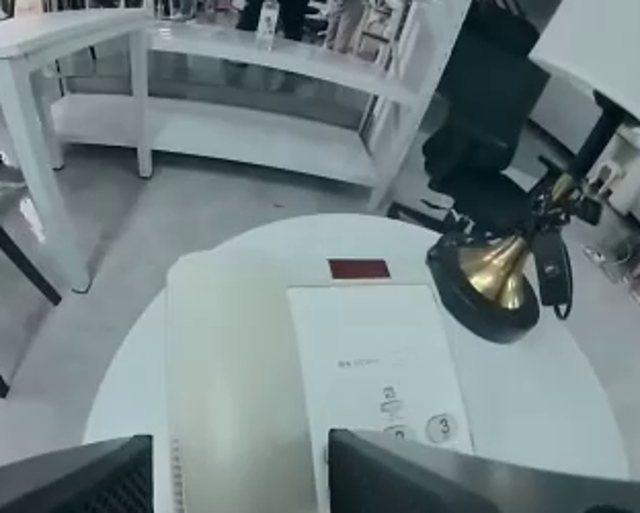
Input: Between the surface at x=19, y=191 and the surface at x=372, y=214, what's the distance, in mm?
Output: It comes to 1819mm.
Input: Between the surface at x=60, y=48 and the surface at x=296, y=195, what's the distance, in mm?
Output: It comes to 1219mm.
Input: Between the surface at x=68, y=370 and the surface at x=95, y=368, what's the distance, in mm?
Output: It comes to 86mm.
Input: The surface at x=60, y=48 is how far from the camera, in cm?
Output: 48.7cm or so.
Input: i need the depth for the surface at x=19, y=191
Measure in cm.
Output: Estimated at 105.2cm.
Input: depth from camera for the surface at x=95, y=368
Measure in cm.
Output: It's about 72.6cm away.
